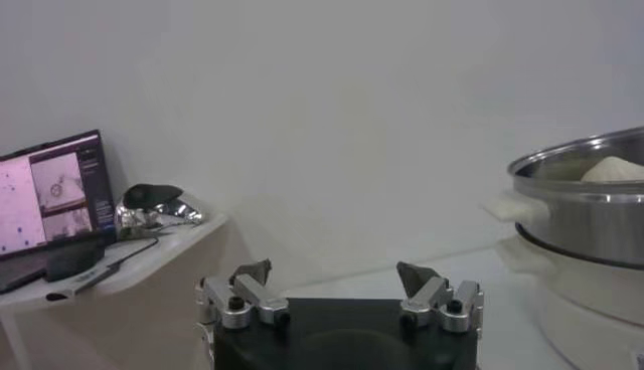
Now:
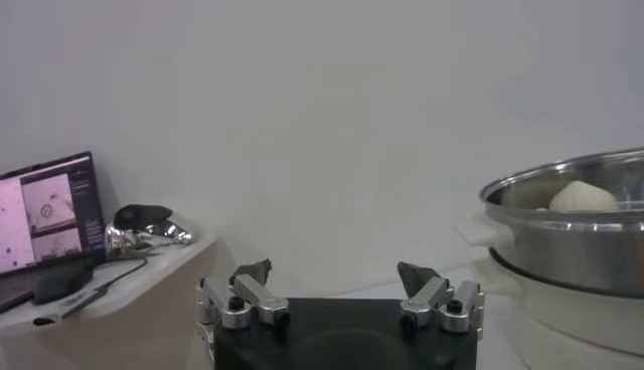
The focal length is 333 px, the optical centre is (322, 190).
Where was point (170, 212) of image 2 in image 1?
[180, 192]
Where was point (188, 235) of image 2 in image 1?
[199, 215]
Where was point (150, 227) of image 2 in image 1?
[160, 207]
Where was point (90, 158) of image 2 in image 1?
[98, 136]
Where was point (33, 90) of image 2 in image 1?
[39, 67]
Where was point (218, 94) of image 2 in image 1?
[228, 69]
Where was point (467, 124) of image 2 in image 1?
[487, 100]
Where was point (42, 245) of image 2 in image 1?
[53, 225]
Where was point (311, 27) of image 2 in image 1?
out of view
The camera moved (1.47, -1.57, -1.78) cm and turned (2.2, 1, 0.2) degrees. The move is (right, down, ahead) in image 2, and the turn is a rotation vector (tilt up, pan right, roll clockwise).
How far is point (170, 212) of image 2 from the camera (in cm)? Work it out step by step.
Match in image 1: (180, 192)
Lens distortion: small
Corrected for the turn = (180, 192) rotated by (-2.2, -1, -0.2) degrees = (173, 205)
Shift in y = 205 - 212 = -7 px, too small to triangulate
Estimated depth ≈ 66.9 cm
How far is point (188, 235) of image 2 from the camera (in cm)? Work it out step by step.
Match in image 1: (199, 215)
Lens distortion: small
Corrected for the turn = (199, 215) rotated by (-2.2, -1, -0.2) degrees = (192, 229)
Shift in y = 229 - 235 = -6 px, too small to triangulate
Estimated depth ≈ 66.7 cm
